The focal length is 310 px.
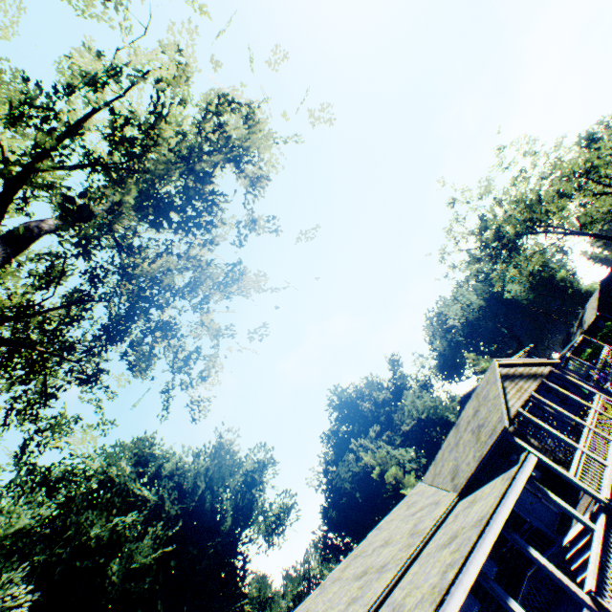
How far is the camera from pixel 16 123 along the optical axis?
3.81m

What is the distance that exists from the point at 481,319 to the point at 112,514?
81.9 metres

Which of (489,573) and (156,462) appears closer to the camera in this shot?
(489,573)

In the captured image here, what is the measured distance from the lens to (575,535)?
37.3 feet

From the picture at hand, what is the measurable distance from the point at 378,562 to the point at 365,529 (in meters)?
38.2

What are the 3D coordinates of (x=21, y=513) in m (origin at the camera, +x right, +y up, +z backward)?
(-23.98, -17.53, -25.80)

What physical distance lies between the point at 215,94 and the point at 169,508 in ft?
123

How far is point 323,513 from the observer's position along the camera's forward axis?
45.5 m

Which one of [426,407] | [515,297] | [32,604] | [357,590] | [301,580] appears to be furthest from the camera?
[515,297]

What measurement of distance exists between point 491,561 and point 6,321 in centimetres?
1846

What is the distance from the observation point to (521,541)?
910 cm

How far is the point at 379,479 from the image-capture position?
38.2 metres

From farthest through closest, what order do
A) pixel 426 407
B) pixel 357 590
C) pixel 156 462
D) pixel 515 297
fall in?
pixel 515 297 → pixel 426 407 → pixel 156 462 → pixel 357 590

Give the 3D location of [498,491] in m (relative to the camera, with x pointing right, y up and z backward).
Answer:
(6.43, -6.17, -10.21)

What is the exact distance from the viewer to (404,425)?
4688 cm

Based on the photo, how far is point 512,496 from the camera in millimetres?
9781

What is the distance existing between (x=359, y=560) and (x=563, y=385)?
1312 inches

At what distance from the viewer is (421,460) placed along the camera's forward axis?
139ft

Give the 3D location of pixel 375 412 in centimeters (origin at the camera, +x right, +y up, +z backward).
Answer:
(1236, -1901, -5456)

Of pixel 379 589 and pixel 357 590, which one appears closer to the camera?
pixel 379 589

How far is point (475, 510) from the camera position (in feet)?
34.2

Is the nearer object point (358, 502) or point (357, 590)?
point (357, 590)

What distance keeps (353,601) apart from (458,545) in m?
4.69
